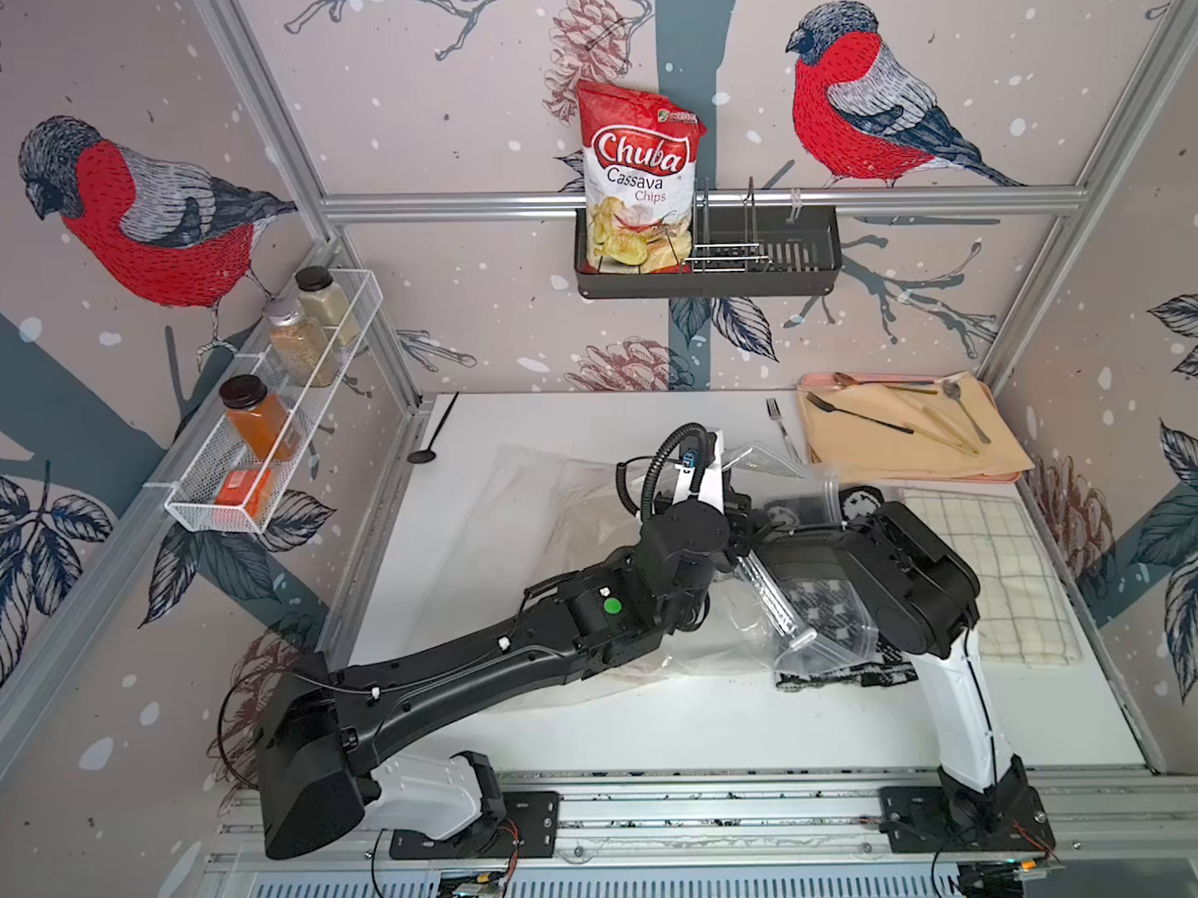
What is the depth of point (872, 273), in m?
1.109
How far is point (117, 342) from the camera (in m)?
0.634
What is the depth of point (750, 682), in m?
0.864
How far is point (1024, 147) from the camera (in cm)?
91.3
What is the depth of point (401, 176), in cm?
94.6
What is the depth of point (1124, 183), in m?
0.901
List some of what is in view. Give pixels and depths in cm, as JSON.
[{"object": "silver spoon", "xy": [951, 388], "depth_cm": 121.9}, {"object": "tan spice jar", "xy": [301, 345], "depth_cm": 76.2}, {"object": "silver fork", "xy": [773, 410], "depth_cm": 121.2}, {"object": "pale green spice jar", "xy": [320, 297], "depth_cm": 81.8}, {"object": "black spoon at edge", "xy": [426, 457], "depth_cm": 114.2}, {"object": "red Chuba chips bag", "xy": [639, 151], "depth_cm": 79.7}]
